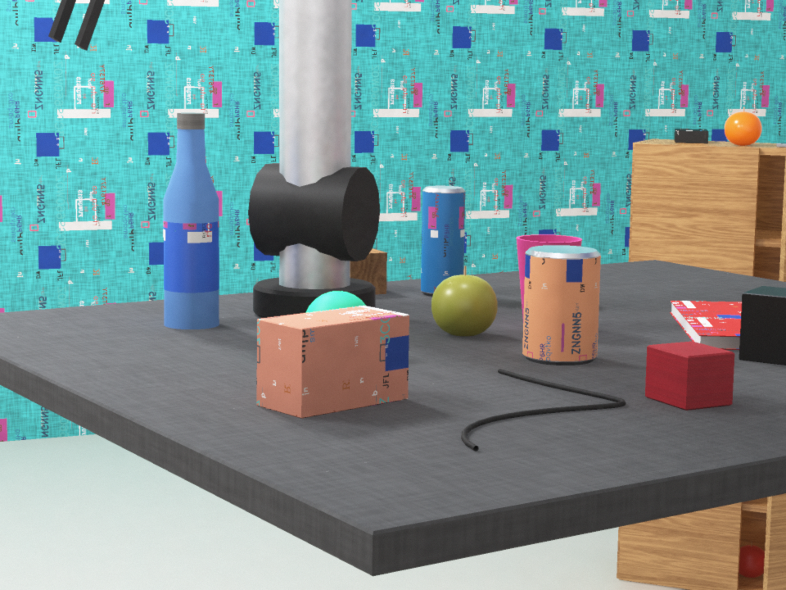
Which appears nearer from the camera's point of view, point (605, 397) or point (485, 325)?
point (605, 397)

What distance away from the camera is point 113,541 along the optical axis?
3886 millimetres

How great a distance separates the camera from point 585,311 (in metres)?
1.558

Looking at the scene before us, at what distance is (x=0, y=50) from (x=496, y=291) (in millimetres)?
3006

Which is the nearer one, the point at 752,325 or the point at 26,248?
the point at 752,325

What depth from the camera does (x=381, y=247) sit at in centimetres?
522.0

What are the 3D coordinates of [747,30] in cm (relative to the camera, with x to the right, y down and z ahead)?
(124.4, -92.8, 563.3)

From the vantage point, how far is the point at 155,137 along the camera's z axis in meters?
4.880

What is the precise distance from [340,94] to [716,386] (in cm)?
59.7

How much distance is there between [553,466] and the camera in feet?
3.884

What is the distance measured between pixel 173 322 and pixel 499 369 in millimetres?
404

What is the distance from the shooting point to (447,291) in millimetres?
1688

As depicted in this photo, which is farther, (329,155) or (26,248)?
(26,248)

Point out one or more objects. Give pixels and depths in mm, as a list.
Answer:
- bottle (191, 233): 1714 mm
- can (441, 235): 1966 mm

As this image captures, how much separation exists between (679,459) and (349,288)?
66.9 centimetres

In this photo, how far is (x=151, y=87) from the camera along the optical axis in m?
4.852

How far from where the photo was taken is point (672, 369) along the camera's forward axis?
138.6 centimetres

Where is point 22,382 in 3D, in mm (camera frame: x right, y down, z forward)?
(-351, 83, 1520)
